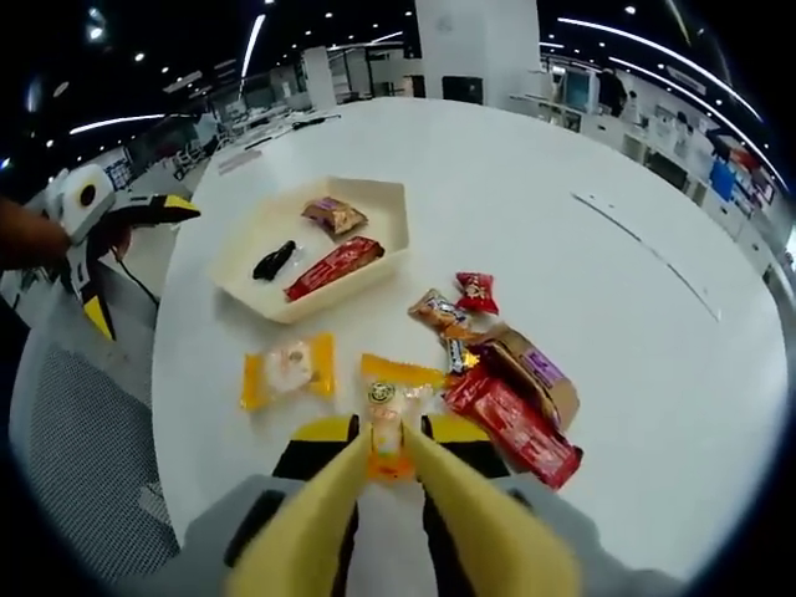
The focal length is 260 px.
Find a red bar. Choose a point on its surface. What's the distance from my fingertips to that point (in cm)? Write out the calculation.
Where the fingertips would meet: at (415, 409), depth ≈ 12.8 cm
Red bar: at (333, 268), depth ≈ 21.0 cm
Ahead = object depth - fingertip depth = 21.0 - 12.8 = 8.2 cm
Right of the fingertips ≈ -6.0 cm
Down from the fingertips ≈ -8.3 cm
Distance = √(ahead² + right² + down²) = √(8.2² + (-6.0)² + (-8.3)²) = 13.1 cm
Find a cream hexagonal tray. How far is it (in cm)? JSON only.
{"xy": [388, 199], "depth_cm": 27.6}
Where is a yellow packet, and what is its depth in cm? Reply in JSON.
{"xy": [287, 370], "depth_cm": 15.3}
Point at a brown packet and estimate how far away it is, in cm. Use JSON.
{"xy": [333, 217], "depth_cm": 25.6}
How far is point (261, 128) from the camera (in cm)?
101.4
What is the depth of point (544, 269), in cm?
21.1
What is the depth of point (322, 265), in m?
0.21
